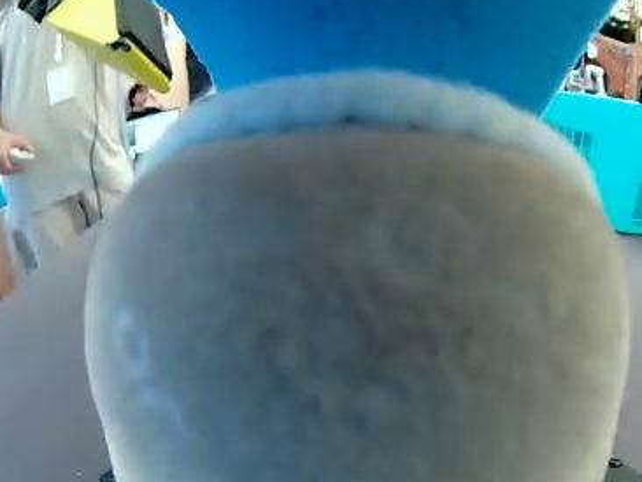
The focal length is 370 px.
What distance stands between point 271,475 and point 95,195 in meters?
0.94

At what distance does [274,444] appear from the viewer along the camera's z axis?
0.118 feet

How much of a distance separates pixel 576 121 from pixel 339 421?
0.48 m

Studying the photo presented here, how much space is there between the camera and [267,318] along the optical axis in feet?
0.13

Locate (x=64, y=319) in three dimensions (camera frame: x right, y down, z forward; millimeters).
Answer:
(-206, 49, 236)

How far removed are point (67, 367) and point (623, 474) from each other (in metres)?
0.27

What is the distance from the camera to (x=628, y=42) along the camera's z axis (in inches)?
152.48

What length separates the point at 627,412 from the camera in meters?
0.11

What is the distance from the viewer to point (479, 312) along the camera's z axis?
0.04 m

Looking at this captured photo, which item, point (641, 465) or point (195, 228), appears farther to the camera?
point (641, 465)

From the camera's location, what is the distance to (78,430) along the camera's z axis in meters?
0.14

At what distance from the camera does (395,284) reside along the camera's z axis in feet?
0.13

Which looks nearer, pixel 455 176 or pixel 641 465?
pixel 455 176

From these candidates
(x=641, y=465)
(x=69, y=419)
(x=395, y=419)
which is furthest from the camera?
(x=69, y=419)

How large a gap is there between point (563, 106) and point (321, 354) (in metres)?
0.51

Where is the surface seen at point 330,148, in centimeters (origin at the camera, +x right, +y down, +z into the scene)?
(0.1, -1.1, 4.4)

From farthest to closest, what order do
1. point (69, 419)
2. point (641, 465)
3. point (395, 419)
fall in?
1. point (69, 419)
2. point (641, 465)
3. point (395, 419)

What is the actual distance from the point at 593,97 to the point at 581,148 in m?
0.07

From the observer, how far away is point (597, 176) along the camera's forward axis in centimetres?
32.6

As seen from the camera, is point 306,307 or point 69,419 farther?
point 69,419

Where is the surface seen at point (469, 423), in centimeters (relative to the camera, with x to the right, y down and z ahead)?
(1.6, 2.0, 3.5)

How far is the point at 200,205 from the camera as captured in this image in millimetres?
44
